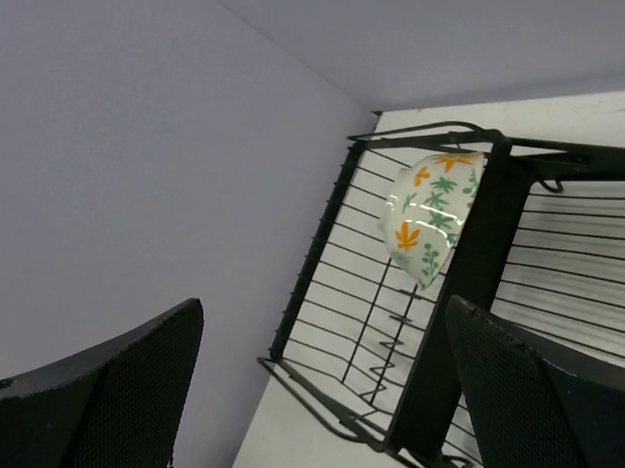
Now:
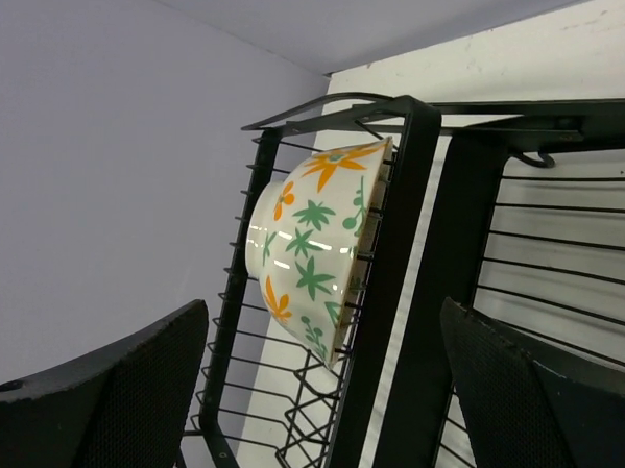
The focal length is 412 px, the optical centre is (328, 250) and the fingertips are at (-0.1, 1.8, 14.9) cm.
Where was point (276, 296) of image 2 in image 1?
[409, 231]
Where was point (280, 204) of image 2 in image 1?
[418, 178]
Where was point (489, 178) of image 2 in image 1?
[520, 195]
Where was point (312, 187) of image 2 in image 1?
[441, 170]
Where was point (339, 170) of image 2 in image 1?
[457, 163]
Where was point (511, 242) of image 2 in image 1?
[532, 234]
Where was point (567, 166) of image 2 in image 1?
[571, 192]
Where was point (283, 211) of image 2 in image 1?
[422, 181]
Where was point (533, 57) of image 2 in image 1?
[553, 122]
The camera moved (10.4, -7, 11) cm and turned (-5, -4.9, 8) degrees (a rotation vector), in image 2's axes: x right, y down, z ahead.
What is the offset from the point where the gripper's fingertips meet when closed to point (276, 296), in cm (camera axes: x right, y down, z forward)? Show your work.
Same point in image 1: (409, 231)
Lens distortion: small
Without the rotation = (409, 231) rotated by (5, 4.9, -8) degrees = (441, 180)
Shift in x = 441 - 276 = 165 px
Pixels from centre = 441 - 328 = 113 px
Depth = (focal length * move right - pixels from centre * move ahead) / shift = (412 * 10.4 - 113 * 11) / 165 = (4284.8 - 1243) / 165 = 3041.8 / 165 = 18.4 cm
Right of the camera = (x - centre x) * depth / focal length = (276 - 328) * 18.4 / 412 = -2.3 cm
Down from the camera = (y - centre y) * depth / focal length = (296 - 250) * 18.4 / 412 = 2.1 cm
From the fingertips = (right, down, depth) - fingertips = (-2.3, 2.1, 18.4) - (-0.1, 1.8, 14.9) = (-2.2, 0.3, 3.5) cm
Is that point where the fingertips would close? no
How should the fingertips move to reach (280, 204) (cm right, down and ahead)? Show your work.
Same point in image 1: (418, 178)
Lens distortion: small
Without the rotation = (418, 178) rotated by (5, 4.9, -8) degrees = (444, 123)
Shift in x = 444 - 280 = 164 px
Pixels from centre = 444 - 328 = 116 px
Depth = (focal length * move right - pixels from centre * move ahead) / shift = (412 * 10.4 - 116 * 11) / 164 = (4284.8 - 1276) / 164 = 3008.8 / 164 = 18.3 cm
Right of the camera = (x - centre x) * depth / focal length = (280 - 328) * 18.3 / 412 = -2.1 cm
Down from the camera = (y - centre y) * depth / focal length = (204 - 250) * 18.3 / 412 = -2.0 cm
From the fingertips = (right, down, depth) - fingertips = (-2.1, -2.0, 18.3) - (-0.1, 1.8, 14.9) = (-2.0, -3.8, 3.4) cm
Is that point where the fingertips would close? no
